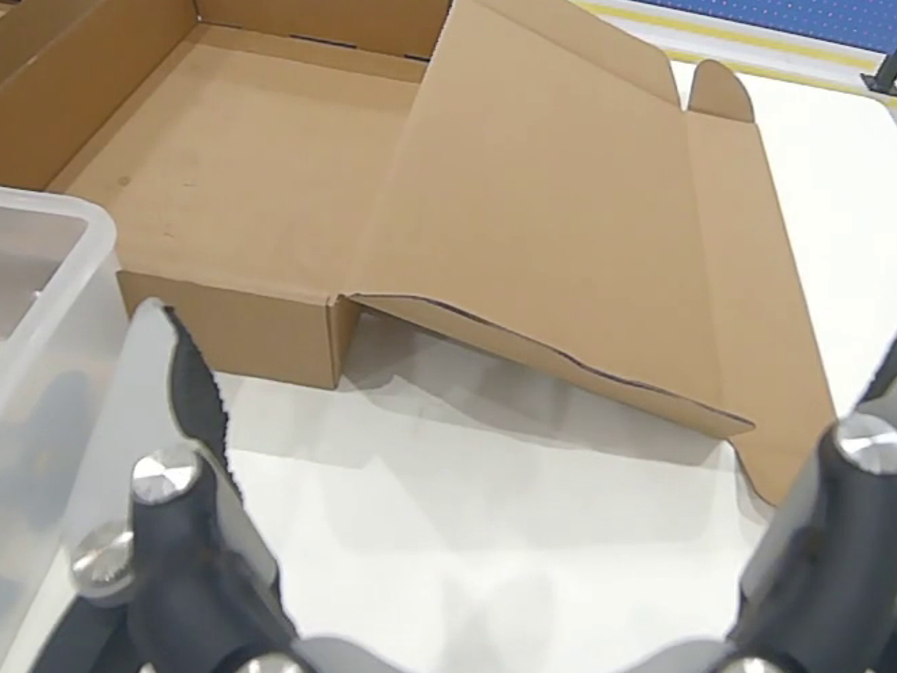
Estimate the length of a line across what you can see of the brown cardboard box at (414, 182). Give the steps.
True size ≈ 48.2 cm
Edge pixels: (2, 84), (796, 273)
Size in pixels = √((796 - 2)² + (273 - 84)²) = 816 px
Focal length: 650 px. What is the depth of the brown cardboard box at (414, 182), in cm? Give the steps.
Distance = focal length · true size / size in pixels = 650 · 48.2 / 816 = 38.4 cm
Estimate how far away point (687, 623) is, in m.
0.269
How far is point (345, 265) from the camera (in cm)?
37.1
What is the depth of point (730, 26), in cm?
246.5
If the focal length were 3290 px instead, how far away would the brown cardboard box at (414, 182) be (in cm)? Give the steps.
Distance = focal length · true size / size in pixels = 3290 · 48.2 / 816 = 194.3 cm
